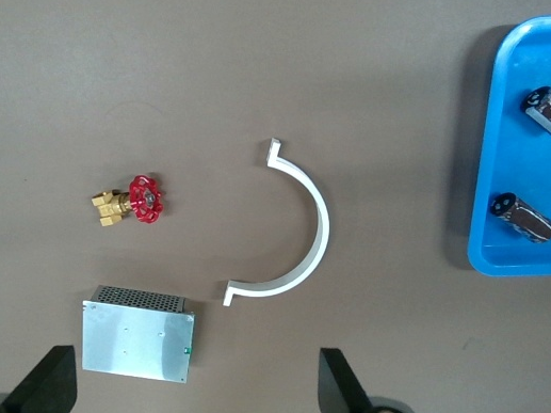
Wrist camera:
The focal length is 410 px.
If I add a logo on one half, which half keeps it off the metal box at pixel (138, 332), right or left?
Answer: right
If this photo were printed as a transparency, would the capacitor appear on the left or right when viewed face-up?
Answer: right
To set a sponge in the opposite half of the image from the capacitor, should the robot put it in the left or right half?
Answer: left
